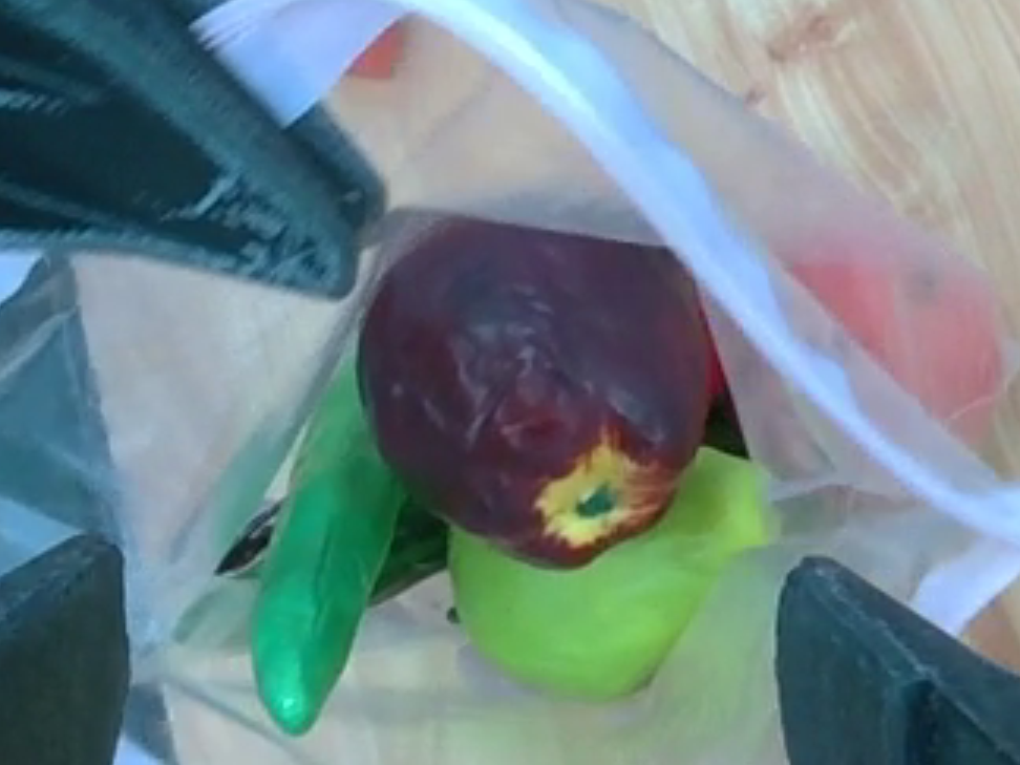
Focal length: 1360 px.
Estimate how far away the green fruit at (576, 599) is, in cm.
29.4
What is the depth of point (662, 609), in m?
0.294
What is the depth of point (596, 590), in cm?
28.7
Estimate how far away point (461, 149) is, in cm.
16.4
